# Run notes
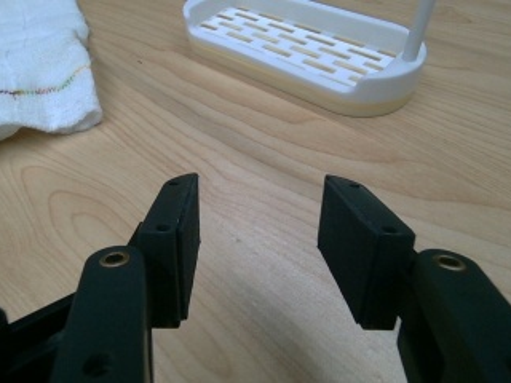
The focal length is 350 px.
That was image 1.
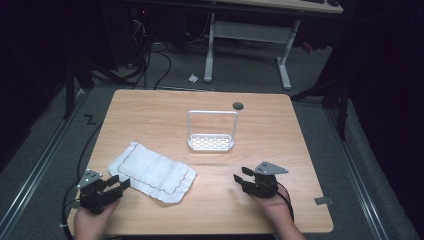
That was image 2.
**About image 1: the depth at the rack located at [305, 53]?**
22.4 cm, roughly.

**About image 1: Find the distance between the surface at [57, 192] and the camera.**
The depth is 17.2 cm.

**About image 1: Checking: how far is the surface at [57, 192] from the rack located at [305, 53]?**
16.9 cm

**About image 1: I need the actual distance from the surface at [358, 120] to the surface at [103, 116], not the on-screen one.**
Around 15.3 cm, point to point.

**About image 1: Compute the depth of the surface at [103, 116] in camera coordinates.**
It's roughly 20.9 cm from the lens.

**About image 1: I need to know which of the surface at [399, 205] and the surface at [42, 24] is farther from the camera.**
It would be the surface at [42, 24].

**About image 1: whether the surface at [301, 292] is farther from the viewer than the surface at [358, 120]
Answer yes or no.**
no

